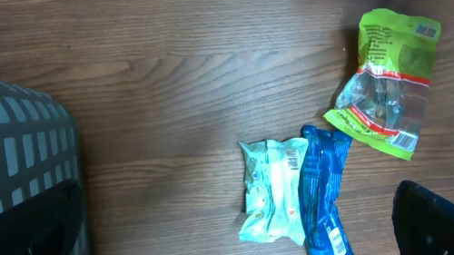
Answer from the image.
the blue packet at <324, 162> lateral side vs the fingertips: right
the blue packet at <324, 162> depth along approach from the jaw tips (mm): 212
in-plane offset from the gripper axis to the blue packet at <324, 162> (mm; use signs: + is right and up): [110, -161]
